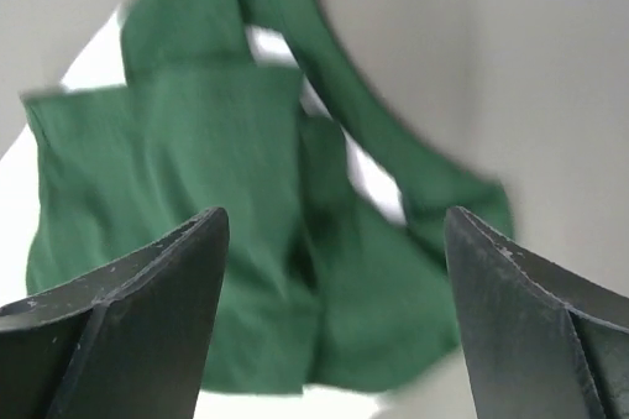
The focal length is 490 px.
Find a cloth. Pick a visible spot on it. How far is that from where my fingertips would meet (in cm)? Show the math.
Where the fingertips would meet: pixel (338, 216), depth ≈ 14.9 cm
Cloth: pixel (337, 294), depth ≈ 26.1 cm
Forward = object depth - fingertip depth = 26.1 - 14.9 = 11.2 cm
Right of the fingertips ≈ -0.3 cm
Down from the fingertips ≈ 5.8 cm
Straight-line distance = √(forward² + right² + down²) = √(11.2² + (-0.3)² + 5.8²) = 12.6 cm
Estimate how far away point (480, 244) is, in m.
0.113
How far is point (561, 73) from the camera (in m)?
0.221
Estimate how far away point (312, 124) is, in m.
0.244
